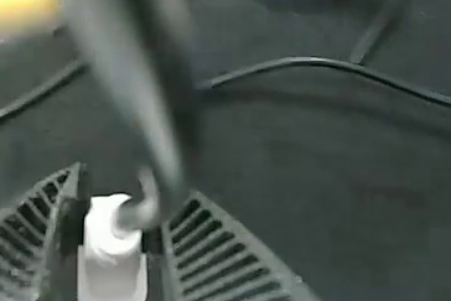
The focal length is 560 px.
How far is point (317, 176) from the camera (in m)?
0.205
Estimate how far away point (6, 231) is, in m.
0.100
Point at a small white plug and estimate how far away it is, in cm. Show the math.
Position in the image: (113, 260)
Opposite edges: (77, 254), (146, 254)
Apparent size = 146 - 77 = 69 px
True size ~ 1.5 cm
Depth = focal length * true size / apparent size = 560 * 1.5 / 69 = 12.2 cm
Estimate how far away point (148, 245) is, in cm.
11.7
